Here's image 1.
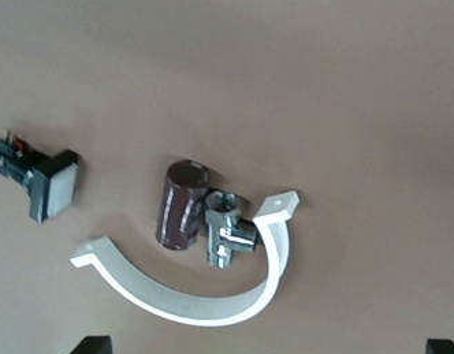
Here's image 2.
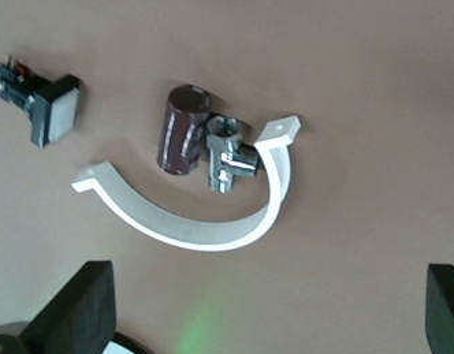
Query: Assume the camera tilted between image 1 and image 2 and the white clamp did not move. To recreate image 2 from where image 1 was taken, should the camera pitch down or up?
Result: Down
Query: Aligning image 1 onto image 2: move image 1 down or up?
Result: Up
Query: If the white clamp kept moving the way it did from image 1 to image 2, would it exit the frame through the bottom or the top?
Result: The top
